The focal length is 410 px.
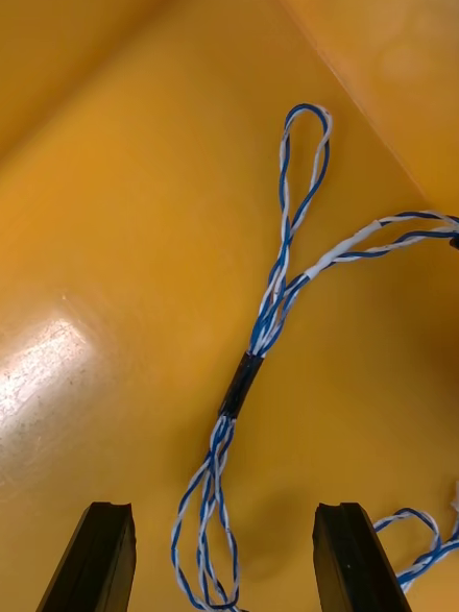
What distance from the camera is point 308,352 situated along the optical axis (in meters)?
0.118

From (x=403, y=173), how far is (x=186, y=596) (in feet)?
0.474

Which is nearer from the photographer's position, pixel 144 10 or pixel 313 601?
pixel 144 10

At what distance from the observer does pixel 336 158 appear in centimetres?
11.1

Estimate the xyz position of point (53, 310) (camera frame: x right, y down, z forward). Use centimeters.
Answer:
(-5.1, 0.1, 12.0)

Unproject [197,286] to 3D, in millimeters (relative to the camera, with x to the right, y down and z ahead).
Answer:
(-9, -6, 117)

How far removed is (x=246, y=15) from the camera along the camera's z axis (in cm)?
10.8

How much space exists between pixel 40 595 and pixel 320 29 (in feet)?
0.621

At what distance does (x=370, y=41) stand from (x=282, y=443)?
0.109m

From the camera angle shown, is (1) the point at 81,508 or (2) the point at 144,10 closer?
(2) the point at 144,10

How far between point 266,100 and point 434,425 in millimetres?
103

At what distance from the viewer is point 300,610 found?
12.9cm

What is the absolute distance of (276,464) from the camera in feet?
0.402

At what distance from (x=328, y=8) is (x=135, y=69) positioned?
51 millimetres

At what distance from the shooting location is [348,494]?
0.123m

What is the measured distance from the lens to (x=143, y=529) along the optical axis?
127 mm

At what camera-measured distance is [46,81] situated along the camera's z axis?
0.105 meters

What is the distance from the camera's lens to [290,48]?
0.354 feet

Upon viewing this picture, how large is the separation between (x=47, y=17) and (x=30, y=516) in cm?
13.9

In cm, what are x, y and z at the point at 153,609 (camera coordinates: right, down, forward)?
(-2.5, 9.9, 13.1)
